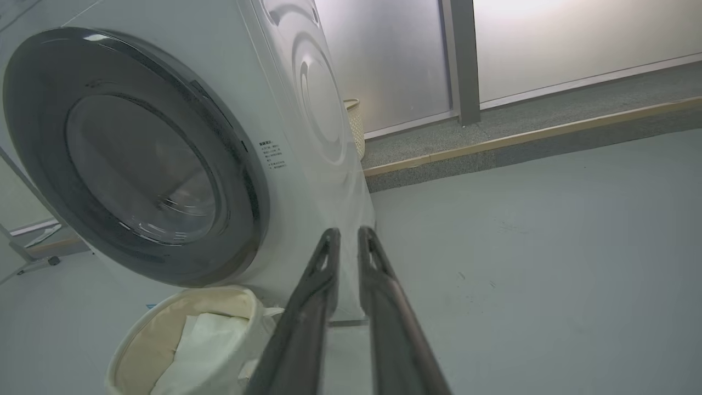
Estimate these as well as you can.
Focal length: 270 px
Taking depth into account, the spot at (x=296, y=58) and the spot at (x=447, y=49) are ninety centimetres apart.
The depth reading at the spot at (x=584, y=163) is ninety-four centimetres.
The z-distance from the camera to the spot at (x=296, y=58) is forty-nine centimetres.
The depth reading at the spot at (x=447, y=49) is one hundred twelve centimetres.
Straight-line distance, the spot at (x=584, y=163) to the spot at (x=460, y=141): forty-four centimetres.
